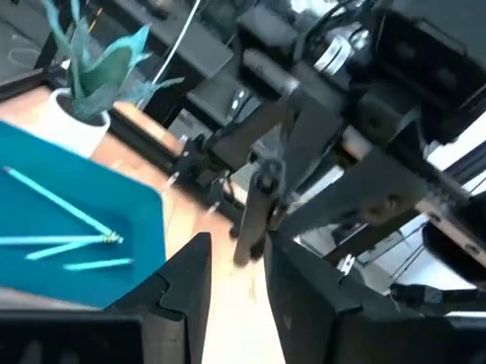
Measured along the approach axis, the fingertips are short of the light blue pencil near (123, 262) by 11.7 in.
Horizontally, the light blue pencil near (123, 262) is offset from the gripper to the left.
